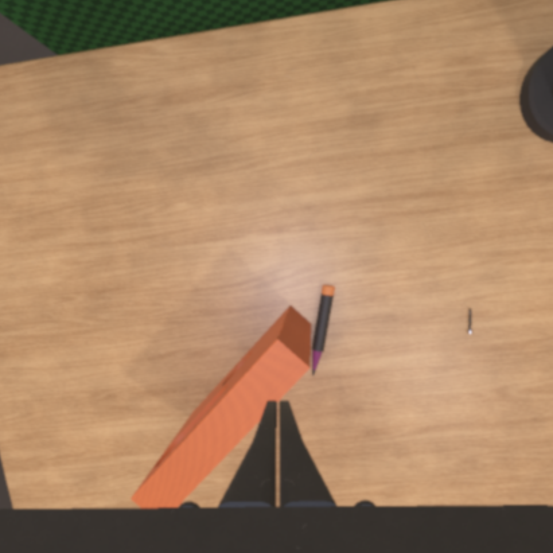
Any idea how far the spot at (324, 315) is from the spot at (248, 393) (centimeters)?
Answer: 15.8
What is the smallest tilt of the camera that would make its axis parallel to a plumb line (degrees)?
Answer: 7
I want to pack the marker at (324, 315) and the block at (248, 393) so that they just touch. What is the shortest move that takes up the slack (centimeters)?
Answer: 0.4
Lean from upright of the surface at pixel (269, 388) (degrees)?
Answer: 90
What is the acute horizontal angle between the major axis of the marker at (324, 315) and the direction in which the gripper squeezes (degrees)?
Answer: 81
